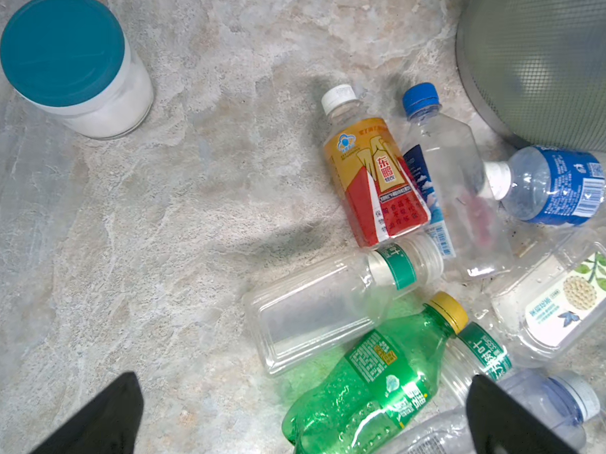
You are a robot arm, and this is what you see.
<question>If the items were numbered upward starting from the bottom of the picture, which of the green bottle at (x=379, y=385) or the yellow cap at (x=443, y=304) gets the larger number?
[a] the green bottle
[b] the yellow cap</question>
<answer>b</answer>
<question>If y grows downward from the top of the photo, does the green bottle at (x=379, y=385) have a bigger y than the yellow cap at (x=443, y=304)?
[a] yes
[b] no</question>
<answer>a</answer>
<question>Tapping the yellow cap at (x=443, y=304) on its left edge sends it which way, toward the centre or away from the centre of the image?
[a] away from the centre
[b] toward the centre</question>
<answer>a</answer>
